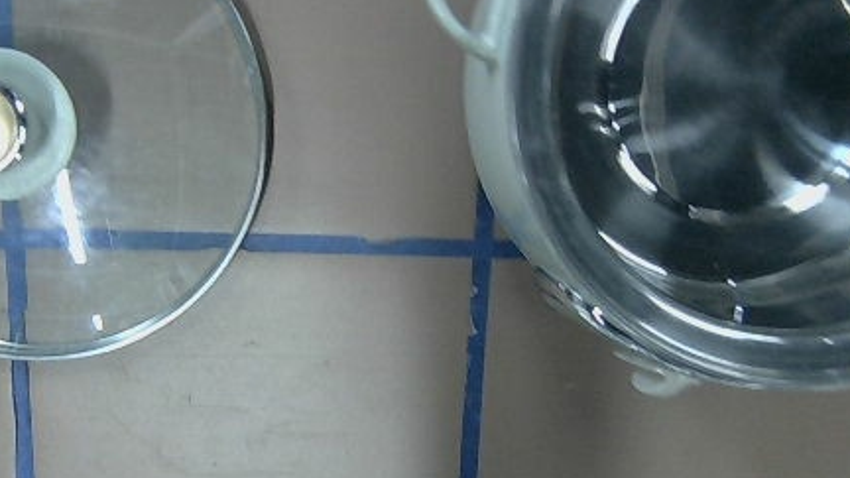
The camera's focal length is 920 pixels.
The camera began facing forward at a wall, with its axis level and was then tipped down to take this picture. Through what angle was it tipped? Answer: 81°
